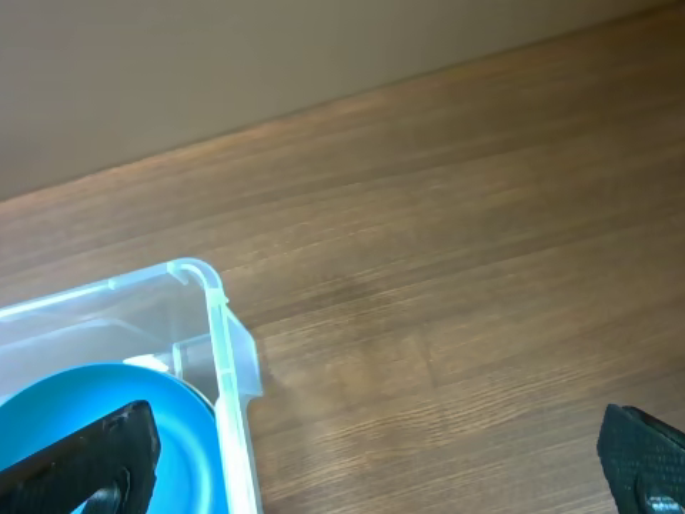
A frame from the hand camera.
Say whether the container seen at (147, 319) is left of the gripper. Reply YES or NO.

YES

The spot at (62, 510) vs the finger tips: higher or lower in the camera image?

lower

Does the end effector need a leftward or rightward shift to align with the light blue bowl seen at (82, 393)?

left

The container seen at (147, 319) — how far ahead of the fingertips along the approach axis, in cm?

24.1 cm

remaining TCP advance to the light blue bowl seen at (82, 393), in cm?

21.5 cm

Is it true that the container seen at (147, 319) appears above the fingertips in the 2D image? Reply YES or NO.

YES

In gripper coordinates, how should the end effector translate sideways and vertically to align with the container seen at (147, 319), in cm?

left 19.6 cm and down 12.8 cm

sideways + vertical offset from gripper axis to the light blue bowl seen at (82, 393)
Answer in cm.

left 24.8 cm and down 18.2 cm

